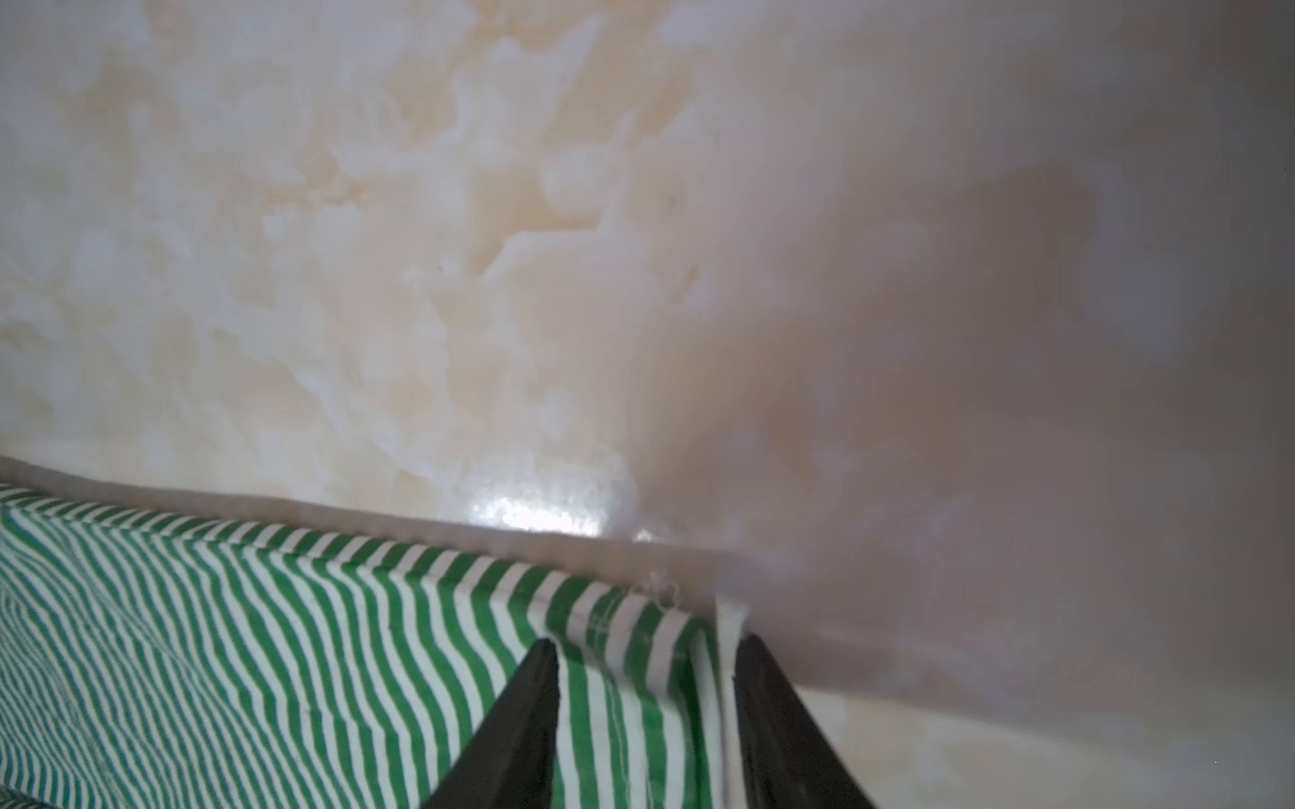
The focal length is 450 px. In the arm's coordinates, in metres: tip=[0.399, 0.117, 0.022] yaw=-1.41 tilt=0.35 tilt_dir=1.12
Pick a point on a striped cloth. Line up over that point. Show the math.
Striped cloth: pixel (231, 664)
Going straight down, the gripper lands at: (639, 661)
Error right in the picture ~ -0.140 m
Error up in the picture ~ -0.042 m
Picture right, in the arm's axes = (cos(yaw), sin(yaw)) = (cos(-1.41), sin(-1.41)) = (0.160, -0.987)
Picture up, in the arm's axes = (-sin(yaw), cos(yaw)) = (0.987, 0.160)
Move = error right * picture right + error up * picture up = -0.140 * (0.160, -0.987) + (-0.042) * (0.987, 0.160) = (-0.064, 0.131) m
Goal = tip + move = (0.399, 0.117) + (-0.064, 0.131) = (0.335, 0.248) m
Distance to move = sqrt((-0.064)**2 + 0.131**2) = 0.146 m
Lined up already (within 0.02 m)? 0.146 >= 0.02, so no
